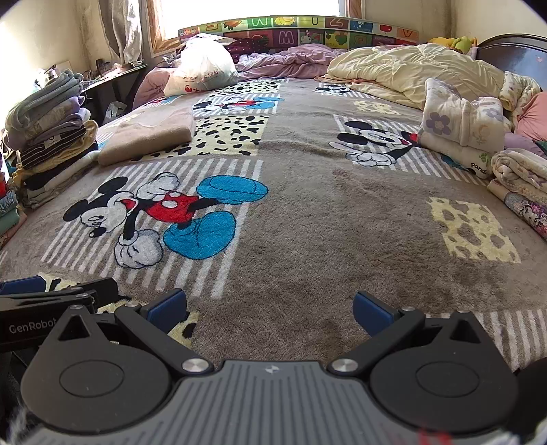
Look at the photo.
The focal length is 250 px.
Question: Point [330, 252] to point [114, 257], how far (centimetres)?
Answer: 26.8 centimeters

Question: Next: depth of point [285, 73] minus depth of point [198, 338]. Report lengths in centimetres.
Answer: 94.0 centimeters

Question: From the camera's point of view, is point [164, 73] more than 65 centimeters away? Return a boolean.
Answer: true

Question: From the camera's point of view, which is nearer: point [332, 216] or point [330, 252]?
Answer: point [330, 252]

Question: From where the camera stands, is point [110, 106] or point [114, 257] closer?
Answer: point [114, 257]

